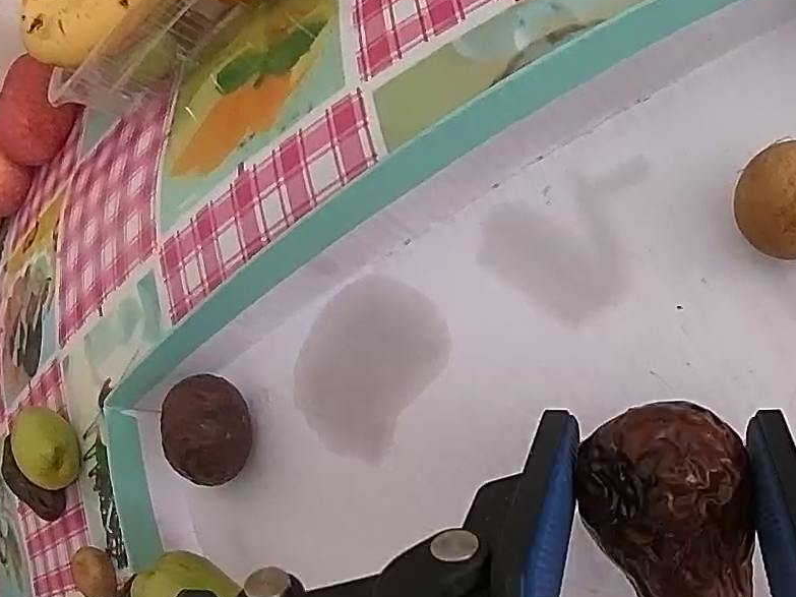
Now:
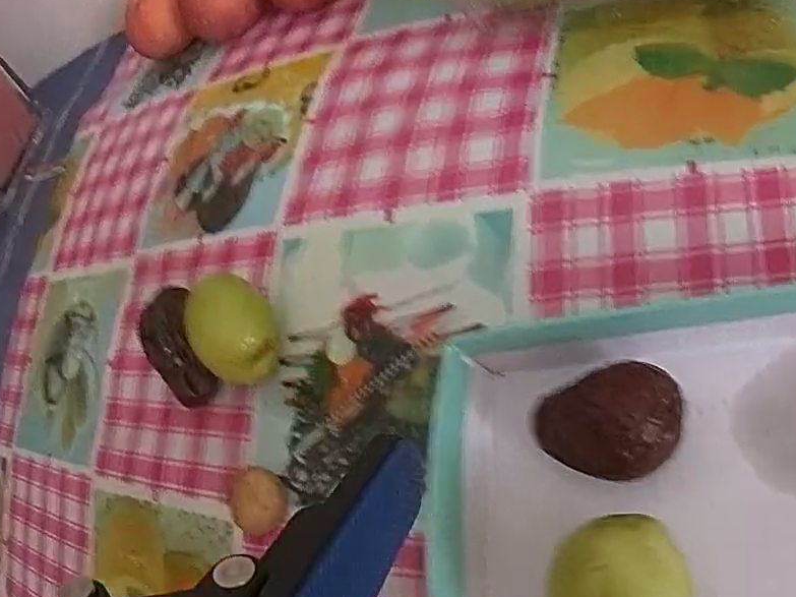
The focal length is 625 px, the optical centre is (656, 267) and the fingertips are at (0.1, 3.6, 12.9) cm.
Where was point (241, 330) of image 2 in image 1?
[39, 447]
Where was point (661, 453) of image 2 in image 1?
[236, 449]
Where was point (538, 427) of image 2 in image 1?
[167, 456]
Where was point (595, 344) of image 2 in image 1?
[185, 368]
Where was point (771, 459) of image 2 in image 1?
[330, 425]
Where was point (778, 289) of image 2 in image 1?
[257, 259]
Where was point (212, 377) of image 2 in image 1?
[51, 491]
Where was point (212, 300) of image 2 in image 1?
[18, 432]
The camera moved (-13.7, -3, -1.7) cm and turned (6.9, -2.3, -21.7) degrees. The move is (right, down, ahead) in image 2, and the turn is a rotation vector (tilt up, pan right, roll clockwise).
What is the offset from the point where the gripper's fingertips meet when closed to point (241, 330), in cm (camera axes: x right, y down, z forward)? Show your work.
Same point in image 1: (39, 447)
Lens distortion: too large to triangulate
Depth ≈ 19.2 cm
Right of the camera ≈ -15.2 cm
Down from the camera ≈ 2.3 cm
From the fingertips = (right, down, depth) - fingertips = (-15.2, 2.3, 19.2) - (0.1, 3.6, 12.9) = (-15.3, -1.3, 6.3) cm
Between the fingers? no
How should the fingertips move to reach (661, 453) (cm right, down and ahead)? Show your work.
Same point in image 1: (236, 449)
Lens distortion: too large to triangulate
Depth ≈ 16.3 cm
Right of the camera ≈ 0.1 cm
Down from the camera ≈ 5.0 cm
From the fingertips = (right, down, depth) - fingertips = (0.1, 5.0, 16.3) - (0.1, 3.6, 12.9) = (0.0, 1.4, 3.4) cm
Between the fingers? no
